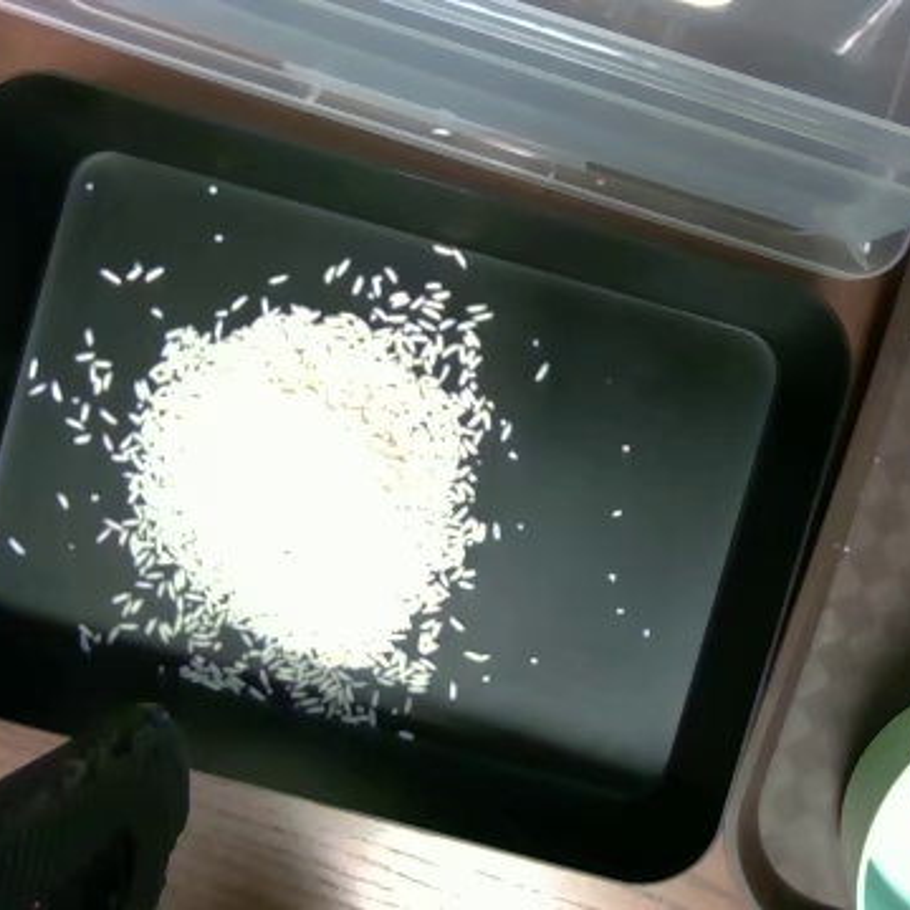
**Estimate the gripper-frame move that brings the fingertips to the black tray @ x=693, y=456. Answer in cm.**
Go 5.0 cm right, 5.0 cm down and 17.9 cm forward.

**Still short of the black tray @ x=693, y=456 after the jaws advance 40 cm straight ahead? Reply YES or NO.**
NO.

